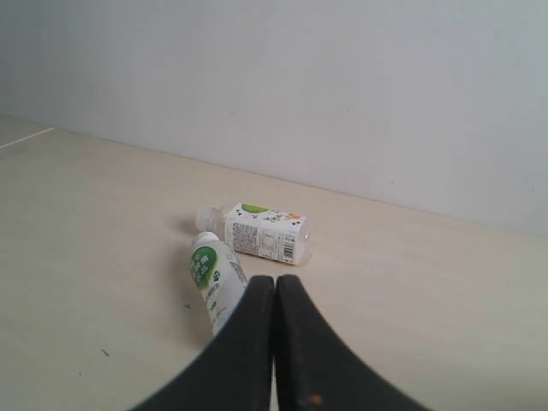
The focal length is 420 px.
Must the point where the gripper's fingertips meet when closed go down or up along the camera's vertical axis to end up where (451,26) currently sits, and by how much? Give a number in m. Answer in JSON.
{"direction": "up", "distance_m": 0.269}

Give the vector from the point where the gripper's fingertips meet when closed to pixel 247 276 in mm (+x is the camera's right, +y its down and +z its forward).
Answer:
(-35, 93, 480)

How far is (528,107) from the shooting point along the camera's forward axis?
2.056 ft

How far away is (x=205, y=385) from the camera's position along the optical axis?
0.067 m

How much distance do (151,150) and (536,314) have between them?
82.1 cm

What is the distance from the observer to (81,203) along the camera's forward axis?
778mm

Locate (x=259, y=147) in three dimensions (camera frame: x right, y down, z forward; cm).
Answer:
(-2.9, -8.6, 87.8)

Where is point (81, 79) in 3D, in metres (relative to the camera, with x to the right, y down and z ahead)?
(-0.452, -0.260, 1.007)

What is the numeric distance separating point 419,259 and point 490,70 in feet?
0.982

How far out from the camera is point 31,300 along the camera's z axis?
549mm

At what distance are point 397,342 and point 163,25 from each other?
2.320ft

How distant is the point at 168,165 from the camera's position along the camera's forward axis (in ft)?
3.070

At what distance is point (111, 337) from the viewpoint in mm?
500

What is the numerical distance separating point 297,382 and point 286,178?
81.4 cm

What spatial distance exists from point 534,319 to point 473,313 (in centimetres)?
7.6

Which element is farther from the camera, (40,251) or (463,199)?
(463,199)

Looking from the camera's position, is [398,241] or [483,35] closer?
[483,35]

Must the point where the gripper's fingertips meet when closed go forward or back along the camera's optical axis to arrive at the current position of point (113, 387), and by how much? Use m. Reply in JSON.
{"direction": "forward", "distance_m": 0.322}

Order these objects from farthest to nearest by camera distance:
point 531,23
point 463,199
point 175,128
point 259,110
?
1. point 175,128
2. point 259,110
3. point 463,199
4. point 531,23

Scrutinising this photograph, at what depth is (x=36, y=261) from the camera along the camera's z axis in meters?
0.621

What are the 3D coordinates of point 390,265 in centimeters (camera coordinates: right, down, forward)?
(17.7, 11.5, 63.3)

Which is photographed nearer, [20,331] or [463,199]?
[20,331]

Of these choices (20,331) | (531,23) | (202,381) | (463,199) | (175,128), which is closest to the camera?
(202,381)

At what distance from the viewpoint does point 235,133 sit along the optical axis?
0.887 metres

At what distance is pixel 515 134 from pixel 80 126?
3.178ft

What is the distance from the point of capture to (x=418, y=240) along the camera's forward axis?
0.694 meters

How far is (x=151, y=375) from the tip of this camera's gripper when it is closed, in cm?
39.7
